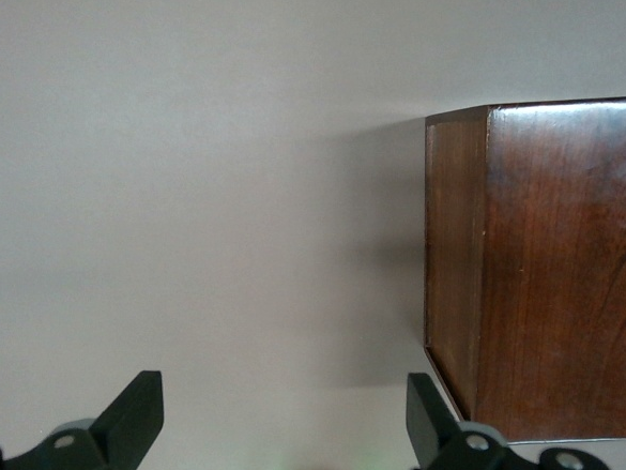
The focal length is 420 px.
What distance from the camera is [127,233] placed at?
0.605 meters

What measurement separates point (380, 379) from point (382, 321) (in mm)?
99

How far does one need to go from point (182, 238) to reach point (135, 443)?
50.0 centimetres

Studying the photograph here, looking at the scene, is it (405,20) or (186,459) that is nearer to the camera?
(405,20)

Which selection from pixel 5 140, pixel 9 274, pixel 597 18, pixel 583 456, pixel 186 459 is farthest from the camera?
pixel 186 459

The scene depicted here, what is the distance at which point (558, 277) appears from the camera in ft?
1.282

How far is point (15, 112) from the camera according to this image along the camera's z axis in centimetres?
56.8

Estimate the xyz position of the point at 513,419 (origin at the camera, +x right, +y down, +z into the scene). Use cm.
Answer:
(20.6, 19.0, 42.4)

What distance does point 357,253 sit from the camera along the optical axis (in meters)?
0.607

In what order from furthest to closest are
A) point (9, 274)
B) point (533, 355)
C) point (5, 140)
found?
point (9, 274)
point (5, 140)
point (533, 355)

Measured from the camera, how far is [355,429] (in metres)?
0.674

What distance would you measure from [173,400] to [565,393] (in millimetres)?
553

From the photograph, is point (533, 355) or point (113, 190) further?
point (113, 190)

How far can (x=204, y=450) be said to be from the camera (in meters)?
0.687

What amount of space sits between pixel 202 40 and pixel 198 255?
11.63 inches

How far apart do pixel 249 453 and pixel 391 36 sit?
2.212ft

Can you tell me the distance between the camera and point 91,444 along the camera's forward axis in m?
0.102

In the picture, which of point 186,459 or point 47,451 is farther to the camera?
point 186,459

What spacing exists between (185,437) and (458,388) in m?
0.459

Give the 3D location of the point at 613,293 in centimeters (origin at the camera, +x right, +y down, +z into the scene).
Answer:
(28.7, 5.6, 39.4)

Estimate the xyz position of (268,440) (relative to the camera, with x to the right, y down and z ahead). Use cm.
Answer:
(-7.5, 34.1, 68.1)

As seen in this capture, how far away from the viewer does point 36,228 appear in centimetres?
60.5

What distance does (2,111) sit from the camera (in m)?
0.568
